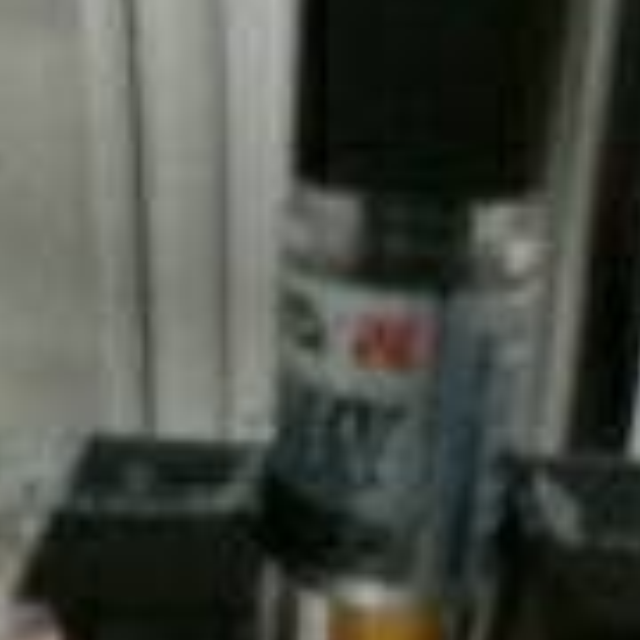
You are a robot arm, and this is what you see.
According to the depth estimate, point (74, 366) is 152mm from the camera.
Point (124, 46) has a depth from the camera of 125mm.
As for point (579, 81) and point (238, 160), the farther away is point (238, 160).
